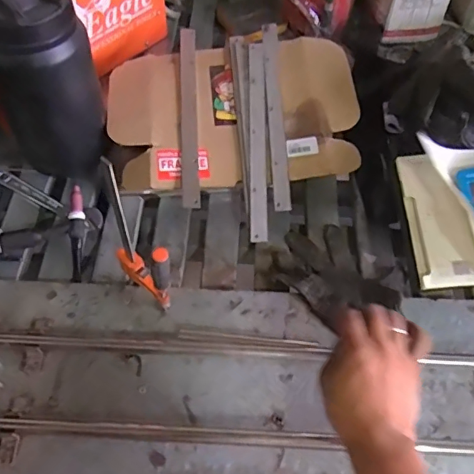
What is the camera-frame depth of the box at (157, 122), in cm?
78.3
